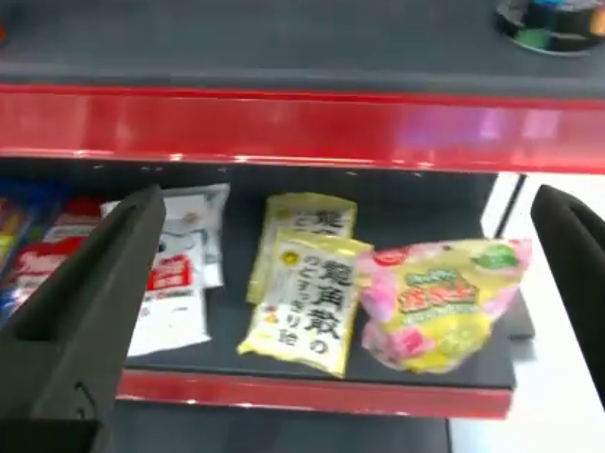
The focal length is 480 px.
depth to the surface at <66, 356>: 7 cm
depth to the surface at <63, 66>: 26 cm
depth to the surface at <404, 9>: 30 cm
